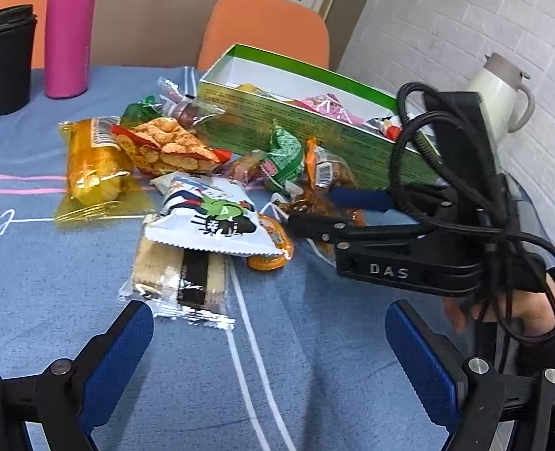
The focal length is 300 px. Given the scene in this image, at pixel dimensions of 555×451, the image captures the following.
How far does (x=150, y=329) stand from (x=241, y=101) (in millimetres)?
220

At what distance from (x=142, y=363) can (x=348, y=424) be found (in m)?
0.124

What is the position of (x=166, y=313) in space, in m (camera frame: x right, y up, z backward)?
(-0.063, -0.051, -0.160)

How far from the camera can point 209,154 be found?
19.4cm

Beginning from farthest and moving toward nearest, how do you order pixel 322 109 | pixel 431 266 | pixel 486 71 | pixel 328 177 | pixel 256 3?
pixel 256 3, pixel 486 71, pixel 322 109, pixel 328 177, pixel 431 266

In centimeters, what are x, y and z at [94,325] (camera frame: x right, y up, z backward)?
(-10.4, -5.8, -14.5)

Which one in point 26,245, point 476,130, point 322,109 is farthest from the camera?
point 322,109

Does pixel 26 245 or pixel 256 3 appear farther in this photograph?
pixel 256 3

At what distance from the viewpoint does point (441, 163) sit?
128 mm

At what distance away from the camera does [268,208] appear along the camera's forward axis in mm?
262

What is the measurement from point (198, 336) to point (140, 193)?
0.374 ft

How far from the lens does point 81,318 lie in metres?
0.144

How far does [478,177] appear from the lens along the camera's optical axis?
11.8 cm

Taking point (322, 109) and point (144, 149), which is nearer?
point (144, 149)

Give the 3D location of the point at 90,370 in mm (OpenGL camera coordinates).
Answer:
(-51, -40, -65)

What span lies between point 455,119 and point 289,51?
72.2 centimetres

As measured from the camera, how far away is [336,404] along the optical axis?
0.158m

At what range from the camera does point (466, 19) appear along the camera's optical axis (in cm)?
57.5

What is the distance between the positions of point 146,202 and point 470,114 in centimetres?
21.8

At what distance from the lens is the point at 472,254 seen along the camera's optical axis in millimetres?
131

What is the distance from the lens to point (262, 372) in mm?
161

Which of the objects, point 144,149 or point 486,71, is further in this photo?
point 486,71

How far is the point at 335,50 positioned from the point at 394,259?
1193 millimetres
